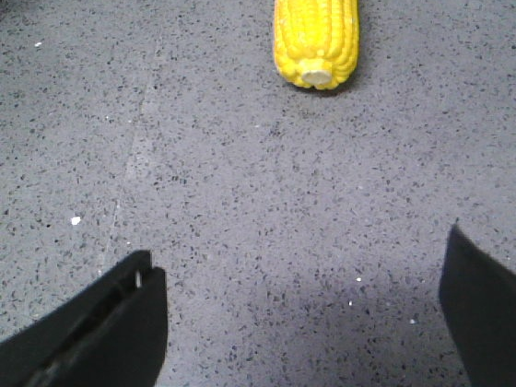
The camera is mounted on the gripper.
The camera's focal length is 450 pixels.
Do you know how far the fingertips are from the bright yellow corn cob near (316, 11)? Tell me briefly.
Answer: That's about 18.5 cm.
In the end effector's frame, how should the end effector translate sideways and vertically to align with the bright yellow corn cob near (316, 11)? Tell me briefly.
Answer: Shift 1.0 cm right and 5.6 cm up.
